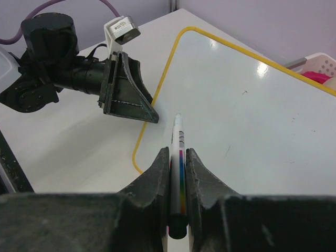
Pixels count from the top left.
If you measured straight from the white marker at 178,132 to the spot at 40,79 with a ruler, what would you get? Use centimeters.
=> around 27.7 cm
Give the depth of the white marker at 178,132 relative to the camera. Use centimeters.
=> around 17.6 cm
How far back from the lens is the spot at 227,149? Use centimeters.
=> around 32.8 cm
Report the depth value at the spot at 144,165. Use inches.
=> around 17.0 in
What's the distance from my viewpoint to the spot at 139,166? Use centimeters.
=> around 44.0 cm
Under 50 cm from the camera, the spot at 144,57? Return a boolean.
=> false
